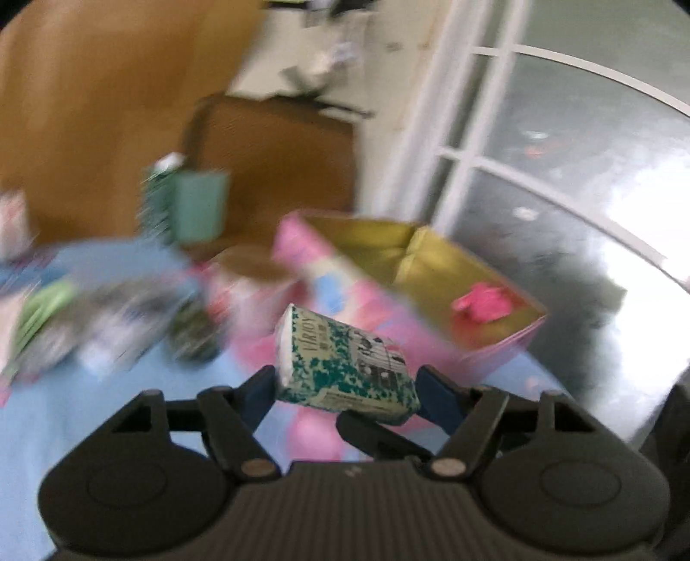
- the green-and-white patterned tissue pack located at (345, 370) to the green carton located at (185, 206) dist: 15.1in
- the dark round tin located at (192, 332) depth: 9.9in
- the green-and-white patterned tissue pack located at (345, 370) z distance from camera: 5.5in
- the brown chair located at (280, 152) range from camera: 19.8in
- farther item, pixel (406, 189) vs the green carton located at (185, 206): Pixel (406, 189)
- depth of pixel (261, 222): 21.8in
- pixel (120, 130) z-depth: 13.0in
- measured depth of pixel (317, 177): 22.7in
